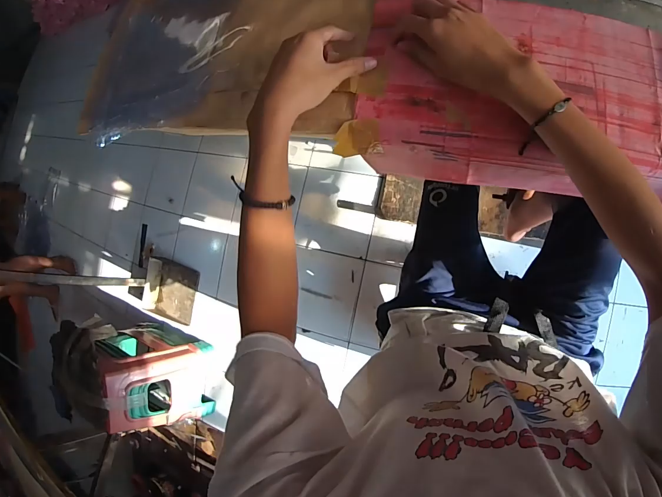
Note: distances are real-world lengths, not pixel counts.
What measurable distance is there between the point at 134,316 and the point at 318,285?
98.3 centimetres

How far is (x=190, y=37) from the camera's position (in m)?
0.46

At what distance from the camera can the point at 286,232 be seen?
1.183 ft

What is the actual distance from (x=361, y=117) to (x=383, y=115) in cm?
2.3

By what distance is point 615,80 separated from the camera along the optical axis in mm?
264

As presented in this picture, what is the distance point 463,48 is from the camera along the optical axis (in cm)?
27.3

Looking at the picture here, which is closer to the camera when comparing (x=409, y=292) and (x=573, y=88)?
(x=573, y=88)

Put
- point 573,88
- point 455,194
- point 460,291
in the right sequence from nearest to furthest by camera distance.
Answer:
1. point 573,88
2. point 460,291
3. point 455,194

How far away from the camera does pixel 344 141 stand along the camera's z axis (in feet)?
1.24

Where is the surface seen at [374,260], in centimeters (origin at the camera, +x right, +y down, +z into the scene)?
(14.8, 4.1, 122.6)

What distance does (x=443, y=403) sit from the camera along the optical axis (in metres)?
0.33

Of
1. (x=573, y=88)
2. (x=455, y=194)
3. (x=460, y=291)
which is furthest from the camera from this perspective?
(x=455, y=194)

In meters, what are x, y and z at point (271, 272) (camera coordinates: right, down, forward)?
(-0.059, 0.024, 0.359)

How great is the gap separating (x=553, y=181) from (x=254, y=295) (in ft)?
1.15

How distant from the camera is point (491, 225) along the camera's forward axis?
43.29 inches

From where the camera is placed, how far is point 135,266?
160.2cm

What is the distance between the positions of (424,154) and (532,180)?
130mm

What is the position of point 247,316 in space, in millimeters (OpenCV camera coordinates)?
(-91, 74, 381)

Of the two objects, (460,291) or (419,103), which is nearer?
(419,103)

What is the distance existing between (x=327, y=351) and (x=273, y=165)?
1.00 metres

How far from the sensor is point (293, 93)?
312 millimetres

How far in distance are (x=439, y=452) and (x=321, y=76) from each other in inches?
13.70
